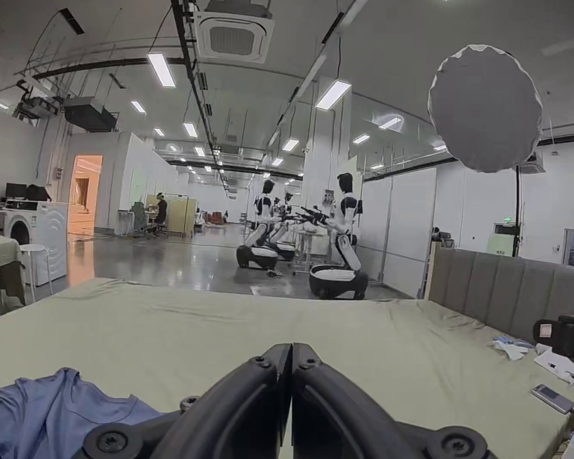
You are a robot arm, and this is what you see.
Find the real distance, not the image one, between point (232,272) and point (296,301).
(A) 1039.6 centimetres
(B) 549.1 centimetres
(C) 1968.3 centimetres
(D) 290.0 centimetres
D

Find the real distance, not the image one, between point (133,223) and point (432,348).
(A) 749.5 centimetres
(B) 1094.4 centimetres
A

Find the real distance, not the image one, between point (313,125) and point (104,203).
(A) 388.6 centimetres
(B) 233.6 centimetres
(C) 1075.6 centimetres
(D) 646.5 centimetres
D

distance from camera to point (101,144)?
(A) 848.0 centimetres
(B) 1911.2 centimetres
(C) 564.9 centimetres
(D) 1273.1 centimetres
C

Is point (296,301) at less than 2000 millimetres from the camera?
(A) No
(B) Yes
B

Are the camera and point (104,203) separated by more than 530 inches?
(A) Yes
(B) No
B

